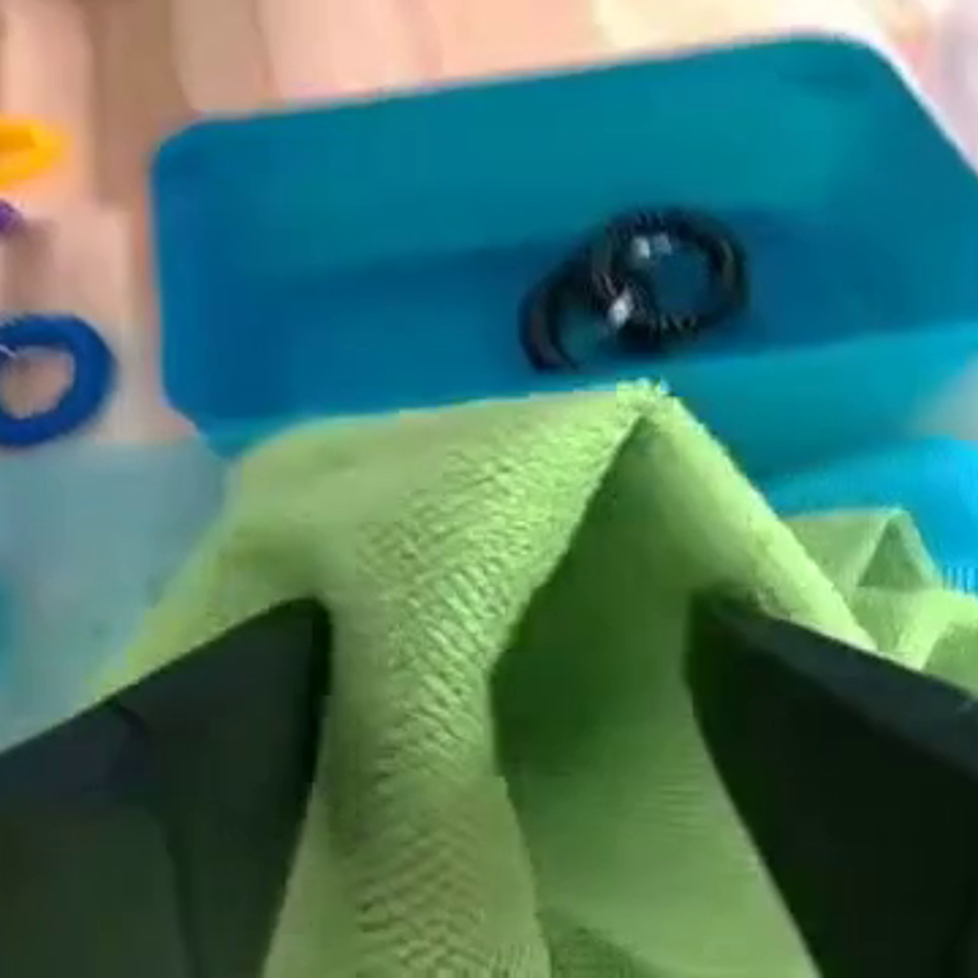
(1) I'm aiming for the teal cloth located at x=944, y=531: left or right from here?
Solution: right
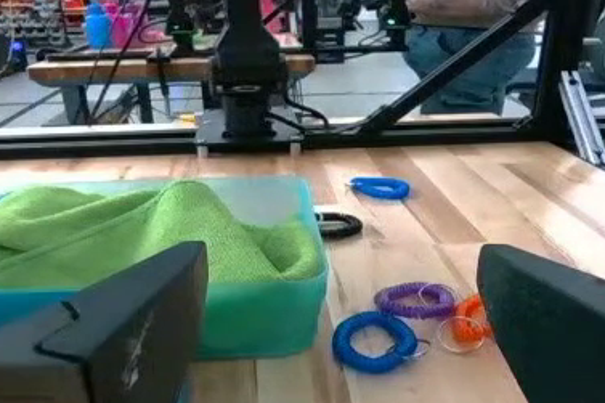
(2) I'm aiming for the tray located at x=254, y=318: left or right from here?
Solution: left
